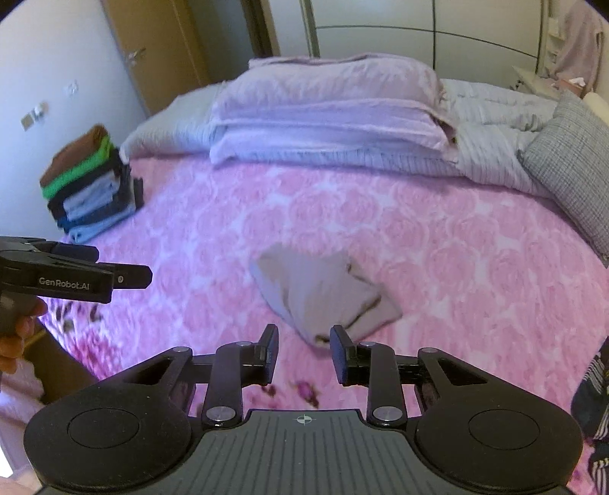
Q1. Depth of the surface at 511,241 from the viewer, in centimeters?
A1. 56.0 cm, roughly.

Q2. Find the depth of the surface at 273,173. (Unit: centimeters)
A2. I'd say 83.7 cm.

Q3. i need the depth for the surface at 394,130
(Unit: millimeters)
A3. I'd say 632 mm.

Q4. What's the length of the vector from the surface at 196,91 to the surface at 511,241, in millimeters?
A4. About 1602 mm, straight-line.

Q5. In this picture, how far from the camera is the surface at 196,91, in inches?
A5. Depth: 50.4 in.

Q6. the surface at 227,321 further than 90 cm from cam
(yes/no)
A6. no

